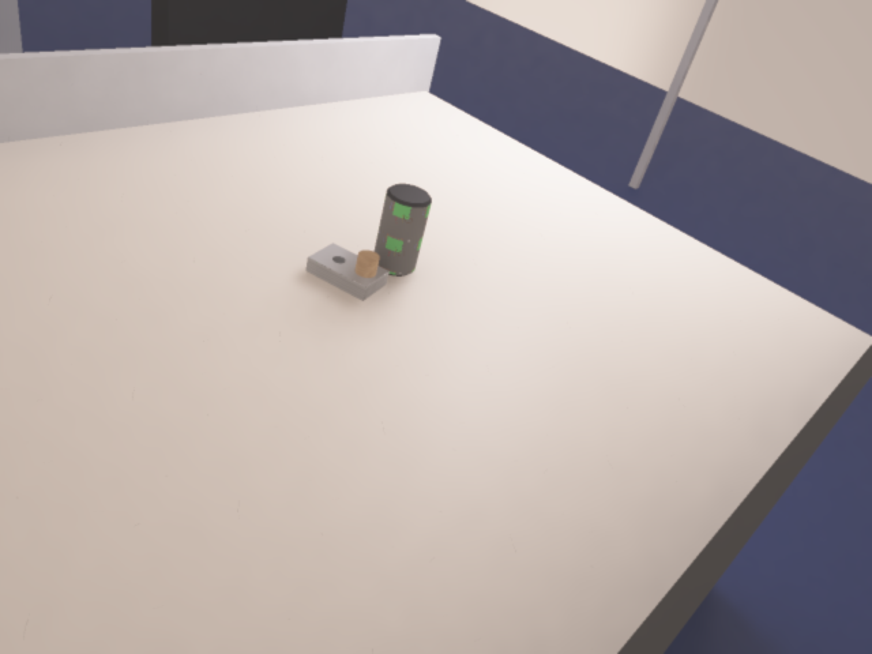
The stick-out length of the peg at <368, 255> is 2.7 cm.
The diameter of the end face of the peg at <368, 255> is 3.0 cm.
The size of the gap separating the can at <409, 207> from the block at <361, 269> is 2.0 cm.
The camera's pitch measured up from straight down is 55°.
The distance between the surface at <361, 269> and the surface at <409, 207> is 10.7 cm.
